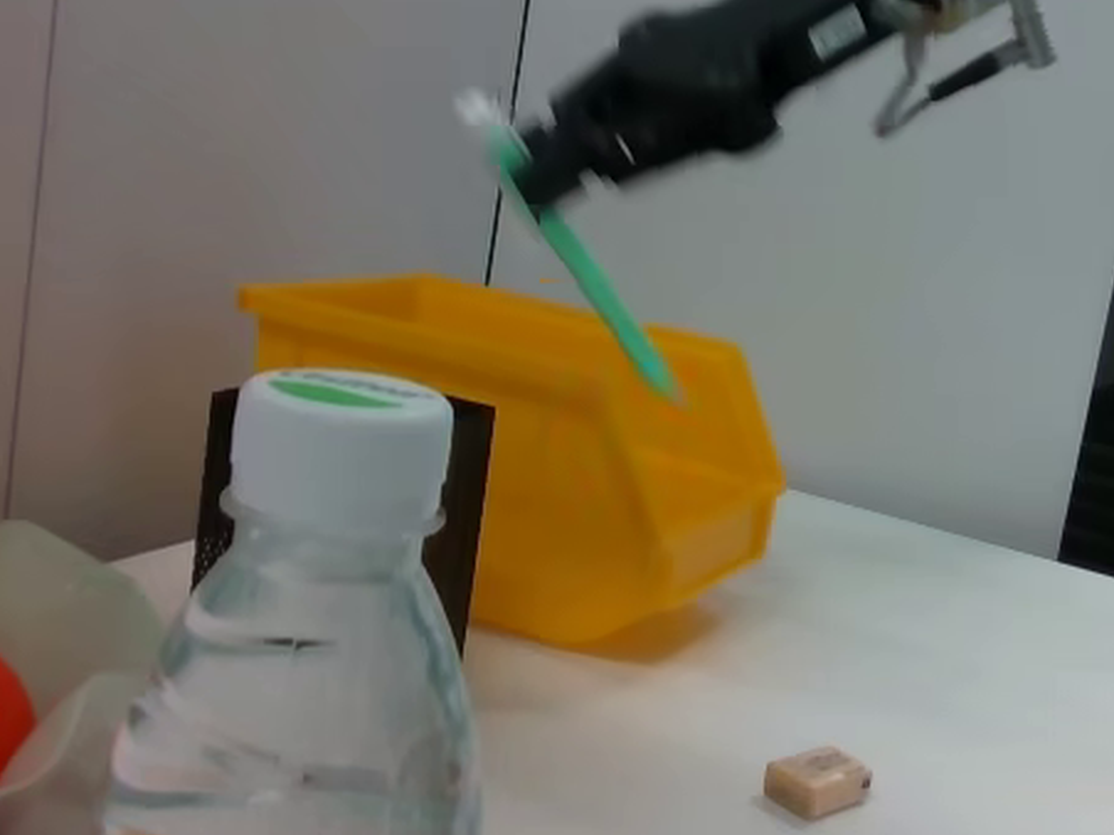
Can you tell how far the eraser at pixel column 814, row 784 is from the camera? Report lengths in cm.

49.9cm

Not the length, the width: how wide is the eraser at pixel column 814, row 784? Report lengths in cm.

2.2cm

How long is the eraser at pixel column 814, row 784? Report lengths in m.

0.035m

